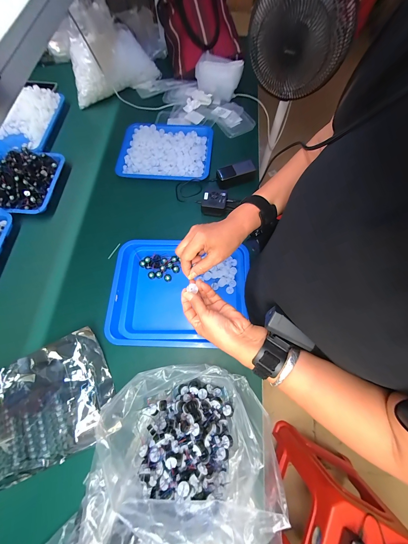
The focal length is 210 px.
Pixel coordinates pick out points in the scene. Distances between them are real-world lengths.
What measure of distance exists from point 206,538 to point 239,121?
3.674 feet

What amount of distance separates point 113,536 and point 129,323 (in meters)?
0.380

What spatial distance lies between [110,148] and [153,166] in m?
0.229

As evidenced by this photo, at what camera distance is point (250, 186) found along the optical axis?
724mm

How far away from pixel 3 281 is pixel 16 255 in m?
0.090

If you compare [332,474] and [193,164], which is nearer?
[193,164]

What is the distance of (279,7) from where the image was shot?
58.4 centimetres

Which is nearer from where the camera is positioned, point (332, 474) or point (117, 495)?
point (117, 495)

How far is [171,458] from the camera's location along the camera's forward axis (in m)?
0.399

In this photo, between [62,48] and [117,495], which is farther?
[62,48]

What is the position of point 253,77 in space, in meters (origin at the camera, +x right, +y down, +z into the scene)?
(0.189, -0.747, 0.803)

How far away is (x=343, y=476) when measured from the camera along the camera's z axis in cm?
103.2

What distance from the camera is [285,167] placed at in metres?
0.372

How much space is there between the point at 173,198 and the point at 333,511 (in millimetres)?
1122

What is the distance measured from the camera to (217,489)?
0.432 m

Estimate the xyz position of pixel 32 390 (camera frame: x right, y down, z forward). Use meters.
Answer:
(-0.409, 0.281, 0.498)

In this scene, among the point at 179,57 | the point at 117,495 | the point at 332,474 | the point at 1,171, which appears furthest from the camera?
the point at 332,474

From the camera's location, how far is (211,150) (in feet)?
2.539

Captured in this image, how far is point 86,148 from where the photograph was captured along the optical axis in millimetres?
780

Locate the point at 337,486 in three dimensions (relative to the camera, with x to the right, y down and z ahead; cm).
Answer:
(48.4, 77.6, 75.7)

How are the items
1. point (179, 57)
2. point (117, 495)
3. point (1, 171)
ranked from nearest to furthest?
1. point (117, 495)
2. point (1, 171)
3. point (179, 57)

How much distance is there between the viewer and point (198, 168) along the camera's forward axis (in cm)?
74.7

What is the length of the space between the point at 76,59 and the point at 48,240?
627 mm
